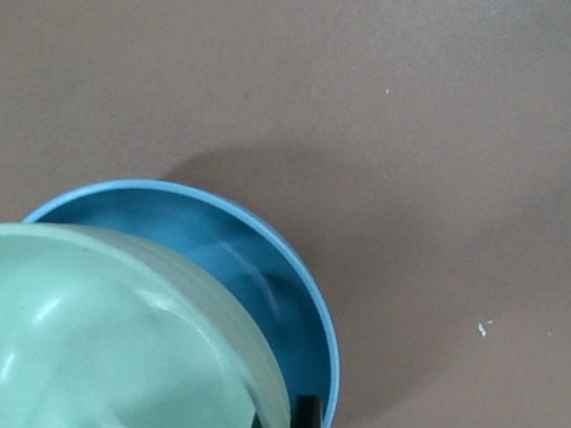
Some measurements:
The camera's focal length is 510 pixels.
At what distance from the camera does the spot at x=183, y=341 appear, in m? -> 0.190 meters
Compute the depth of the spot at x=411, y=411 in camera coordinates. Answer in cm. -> 22.1 centimeters
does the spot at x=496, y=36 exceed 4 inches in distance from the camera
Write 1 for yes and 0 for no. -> 1
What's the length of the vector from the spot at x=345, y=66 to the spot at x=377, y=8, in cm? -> 2.4 centimeters
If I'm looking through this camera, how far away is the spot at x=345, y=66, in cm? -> 20.2 centimeters
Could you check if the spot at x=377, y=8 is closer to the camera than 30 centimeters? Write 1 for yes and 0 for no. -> 1
